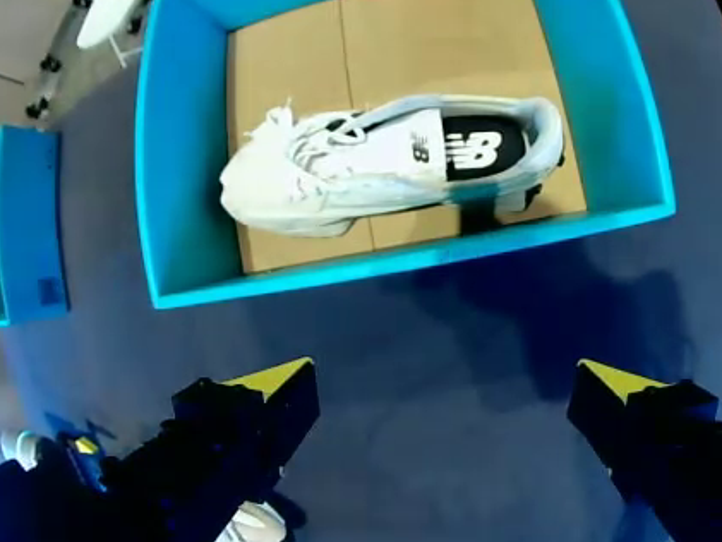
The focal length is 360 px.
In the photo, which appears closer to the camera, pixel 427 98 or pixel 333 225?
pixel 427 98

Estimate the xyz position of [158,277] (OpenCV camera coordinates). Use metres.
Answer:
(-0.157, 0.008, 0.247)

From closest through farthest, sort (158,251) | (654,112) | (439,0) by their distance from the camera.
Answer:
(654,112) < (158,251) < (439,0)

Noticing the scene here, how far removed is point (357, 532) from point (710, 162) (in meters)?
0.651

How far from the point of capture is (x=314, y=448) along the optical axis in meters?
0.390

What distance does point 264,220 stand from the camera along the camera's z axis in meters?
0.300

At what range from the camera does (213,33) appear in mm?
321

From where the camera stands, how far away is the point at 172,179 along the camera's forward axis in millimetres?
273

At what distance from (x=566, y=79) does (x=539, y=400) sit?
0.329m

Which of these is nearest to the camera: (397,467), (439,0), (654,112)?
(654,112)

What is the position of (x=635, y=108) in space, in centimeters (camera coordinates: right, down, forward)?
(17.8, -10.8, 17.1)

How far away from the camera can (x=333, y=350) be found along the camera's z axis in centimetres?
36.7

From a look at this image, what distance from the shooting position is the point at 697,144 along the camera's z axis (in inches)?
10.00

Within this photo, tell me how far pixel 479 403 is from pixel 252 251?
28.1 centimetres

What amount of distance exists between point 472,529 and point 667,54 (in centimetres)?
64.6

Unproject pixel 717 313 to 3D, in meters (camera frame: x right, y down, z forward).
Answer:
(0.412, 0.066, 0.269)

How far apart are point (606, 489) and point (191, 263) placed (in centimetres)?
53.5

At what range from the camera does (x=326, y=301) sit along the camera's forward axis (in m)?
0.361

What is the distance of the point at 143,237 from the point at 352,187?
0.550 feet

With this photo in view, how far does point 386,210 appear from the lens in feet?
0.843

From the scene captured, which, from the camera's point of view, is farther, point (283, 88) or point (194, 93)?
point (283, 88)

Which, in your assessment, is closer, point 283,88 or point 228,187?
point 228,187

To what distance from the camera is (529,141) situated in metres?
0.251
